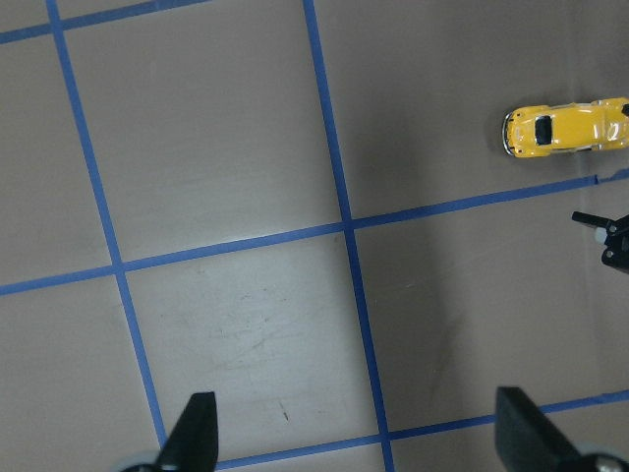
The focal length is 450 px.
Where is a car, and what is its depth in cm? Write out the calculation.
Position in the image: (543, 130)
Edges: (564, 105), (568, 151)
Apparent span = √((568 - 564)² + (151 - 105)²) = 46 px
Real span ≈ 4.2 cm
Distance from the camera = focal length × real span / apparent span = 450 × 4.2 / 46 = 41.1 cm
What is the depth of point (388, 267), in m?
0.471
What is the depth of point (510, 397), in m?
0.136
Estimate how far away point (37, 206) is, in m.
0.460
